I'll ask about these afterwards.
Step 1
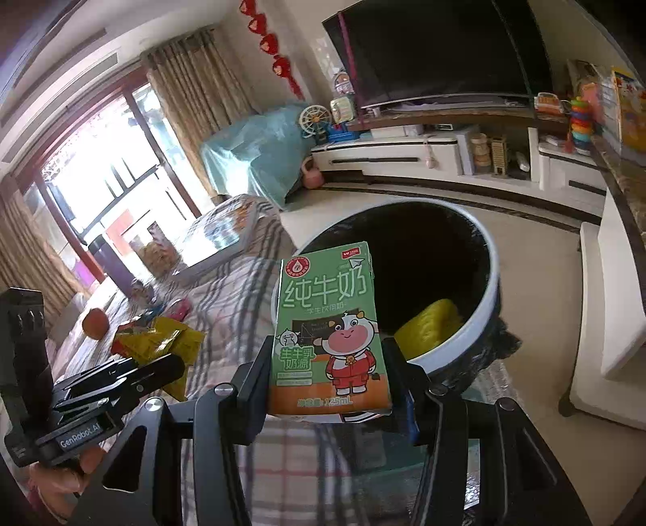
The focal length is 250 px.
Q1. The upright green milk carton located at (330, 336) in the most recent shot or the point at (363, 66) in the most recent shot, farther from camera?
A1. The point at (363, 66) in the most recent shot is further away.

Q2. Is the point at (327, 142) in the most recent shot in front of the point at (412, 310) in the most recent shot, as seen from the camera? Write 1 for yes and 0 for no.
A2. 0

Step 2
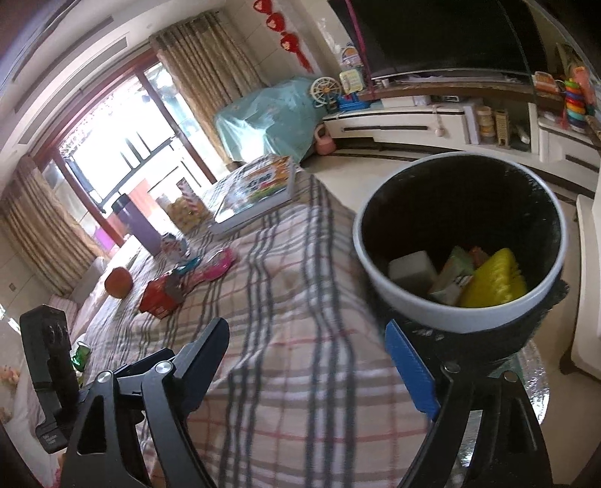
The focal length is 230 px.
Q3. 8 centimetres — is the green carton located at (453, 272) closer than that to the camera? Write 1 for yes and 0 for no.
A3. 0

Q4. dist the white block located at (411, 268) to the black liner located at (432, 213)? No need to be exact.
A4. Around 8 centimetres.

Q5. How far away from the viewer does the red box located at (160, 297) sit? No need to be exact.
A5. It's about 29 centimetres away.

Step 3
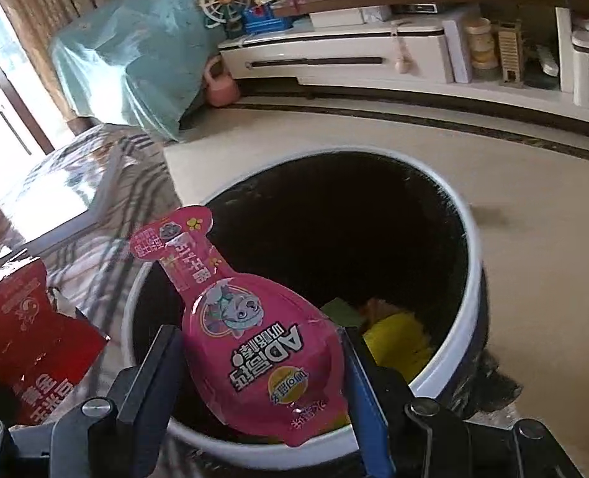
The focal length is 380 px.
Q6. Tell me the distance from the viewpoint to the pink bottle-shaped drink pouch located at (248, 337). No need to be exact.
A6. 11 centimetres from the camera.

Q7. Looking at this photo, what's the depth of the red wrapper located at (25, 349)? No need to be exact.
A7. That's 12 centimetres.

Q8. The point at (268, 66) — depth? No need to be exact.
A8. Its depth is about 161 centimetres.

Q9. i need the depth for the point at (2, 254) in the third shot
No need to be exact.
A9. The camera is 36 centimetres from the point at (2, 254) in the third shot.

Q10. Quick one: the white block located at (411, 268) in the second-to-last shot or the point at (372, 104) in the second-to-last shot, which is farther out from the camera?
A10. The point at (372, 104) in the second-to-last shot is further.

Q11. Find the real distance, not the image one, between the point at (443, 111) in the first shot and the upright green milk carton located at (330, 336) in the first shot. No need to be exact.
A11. They're about 130 centimetres apart.

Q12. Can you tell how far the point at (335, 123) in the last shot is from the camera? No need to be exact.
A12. Roughly 139 centimetres from the viewpoint.

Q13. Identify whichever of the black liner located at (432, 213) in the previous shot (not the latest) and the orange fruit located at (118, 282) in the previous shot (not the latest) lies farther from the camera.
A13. The orange fruit is further away.

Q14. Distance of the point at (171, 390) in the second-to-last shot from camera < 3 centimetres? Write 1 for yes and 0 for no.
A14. 0

